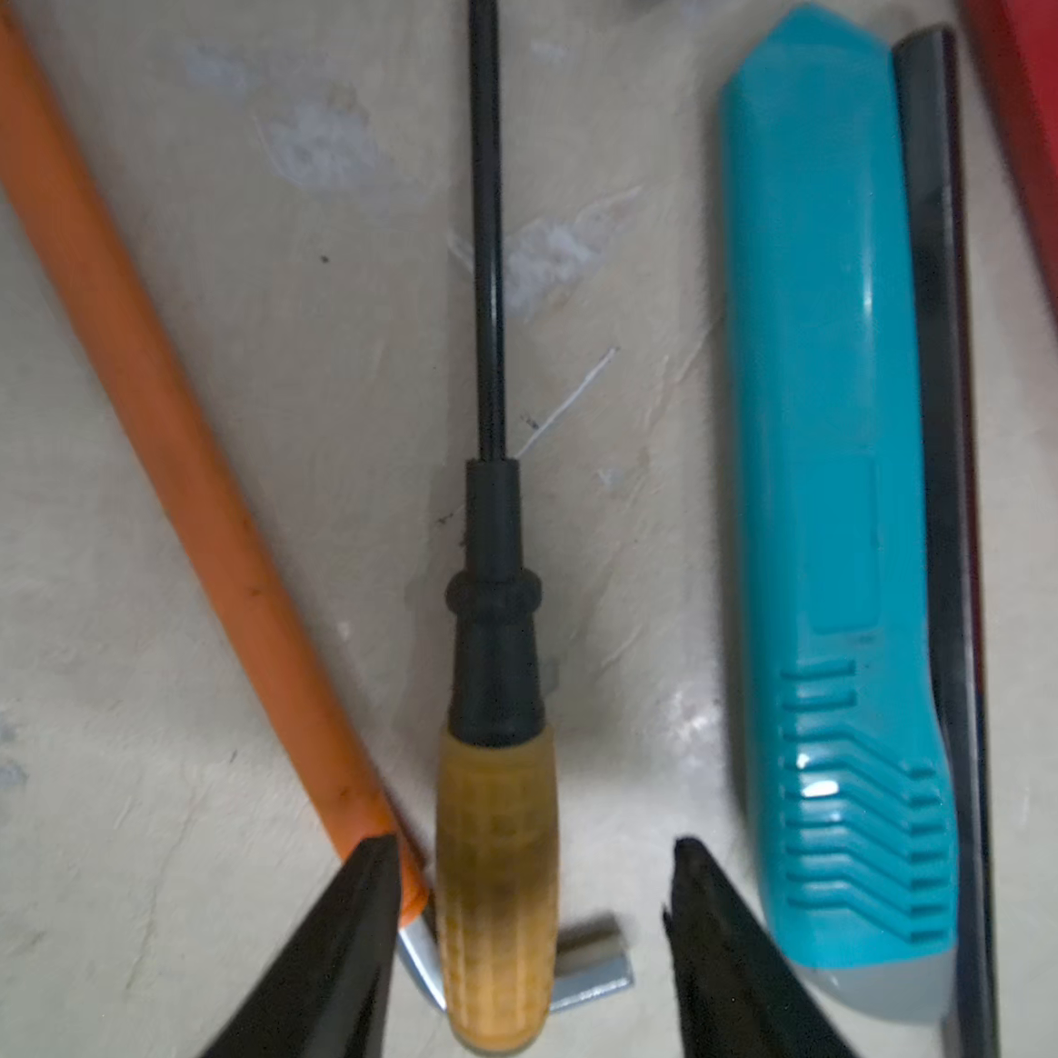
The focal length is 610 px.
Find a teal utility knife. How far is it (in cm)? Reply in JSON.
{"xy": [845, 747], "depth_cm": 9.8}
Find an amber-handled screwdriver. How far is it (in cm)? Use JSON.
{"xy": [500, 766], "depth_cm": 9.7}
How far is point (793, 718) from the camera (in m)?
0.098
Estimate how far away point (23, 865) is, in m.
0.124
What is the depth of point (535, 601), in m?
0.097
